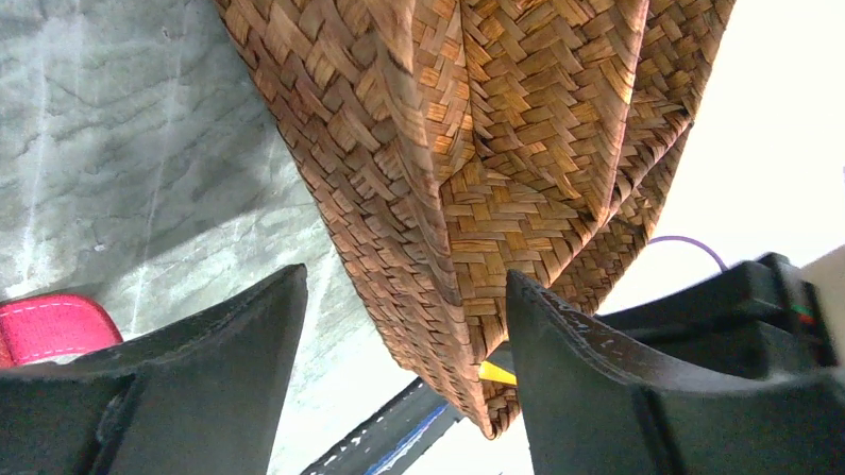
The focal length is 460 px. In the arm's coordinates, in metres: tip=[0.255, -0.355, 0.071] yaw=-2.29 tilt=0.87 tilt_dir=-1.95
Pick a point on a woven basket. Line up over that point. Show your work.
Woven basket: pixel (483, 89)
Spot straight below the gripper: (405, 276)
Error right in the picture ~ 0.084 m
Error up in the picture ~ 0.032 m
Picture right, in the arm's axes = (cos(yaw), sin(yaw)) = (cos(-2.29), sin(-2.29)) = (-0.659, -0.752)
Picture up, in the arm's axes = (-sin(yaw), cos(yaw)) = (0.752, -0.659)
Move = error right * picture right + error up * picture up = 0.084 * (-0.659, -0.752) + 0.032 * (0.752, -0.659) = (-0.031, -0.084) m
Goal = tip + move = (0.255, -0.355) + (-0.031, -0.084) = (0.224, -0.439) m
Length of the move = sqrt((-0.031)**2 + (-0.084)**2) = 0.090 m
Lined up before moving (within 0.02 m)? 0.090 >= 0.02, so no
